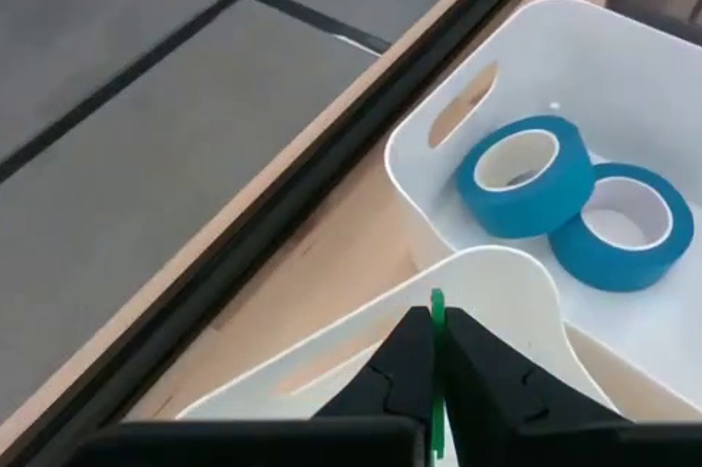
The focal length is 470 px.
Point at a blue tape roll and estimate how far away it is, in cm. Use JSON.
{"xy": [524, 177], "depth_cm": 21.7}
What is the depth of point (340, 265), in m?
0.24
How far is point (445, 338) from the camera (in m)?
0.09
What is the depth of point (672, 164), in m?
0.24
